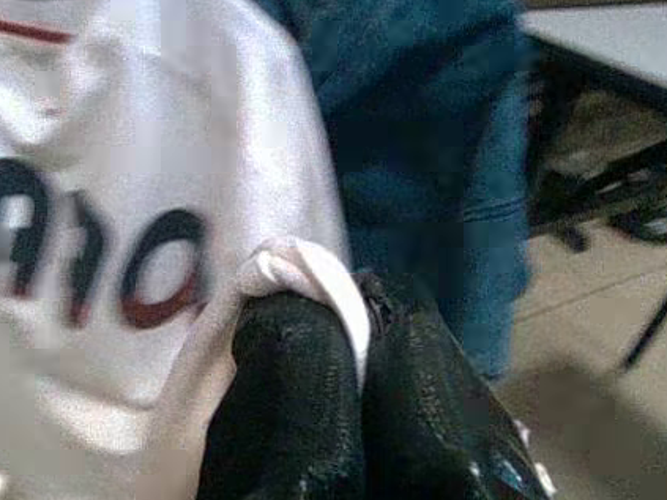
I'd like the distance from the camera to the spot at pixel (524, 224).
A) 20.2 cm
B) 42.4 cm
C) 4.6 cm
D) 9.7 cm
B
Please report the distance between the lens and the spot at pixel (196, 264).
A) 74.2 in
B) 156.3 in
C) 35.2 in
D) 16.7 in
D
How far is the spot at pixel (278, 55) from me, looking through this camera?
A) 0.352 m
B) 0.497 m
A
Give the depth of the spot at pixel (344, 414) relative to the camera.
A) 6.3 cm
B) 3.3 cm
A
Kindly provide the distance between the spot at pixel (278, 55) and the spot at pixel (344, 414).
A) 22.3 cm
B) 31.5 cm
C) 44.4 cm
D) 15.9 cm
B
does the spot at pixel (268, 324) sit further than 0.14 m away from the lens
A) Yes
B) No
B
